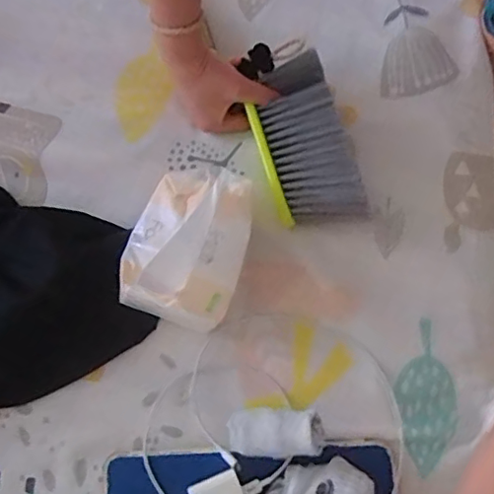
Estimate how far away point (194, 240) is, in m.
0.501
